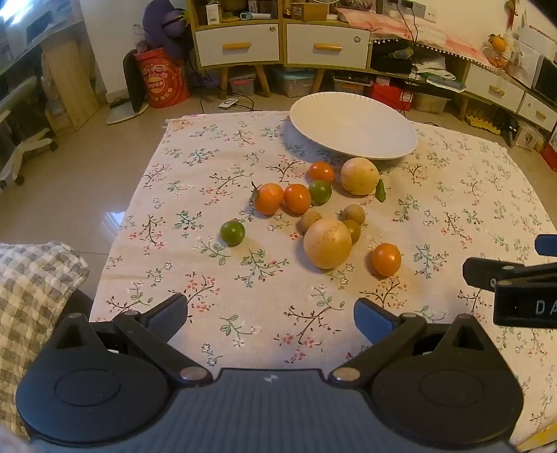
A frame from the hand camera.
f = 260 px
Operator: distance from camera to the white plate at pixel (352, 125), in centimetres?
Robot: approx. 41.4 centimetres
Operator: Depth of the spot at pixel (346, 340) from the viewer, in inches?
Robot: approx. 8.8 inches
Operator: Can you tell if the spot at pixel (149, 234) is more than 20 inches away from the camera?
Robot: no
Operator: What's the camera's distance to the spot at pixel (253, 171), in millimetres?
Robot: approx. 359 millimetres
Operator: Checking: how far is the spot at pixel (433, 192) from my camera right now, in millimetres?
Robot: approx. 326 millimetres
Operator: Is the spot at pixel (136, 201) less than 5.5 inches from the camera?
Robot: no
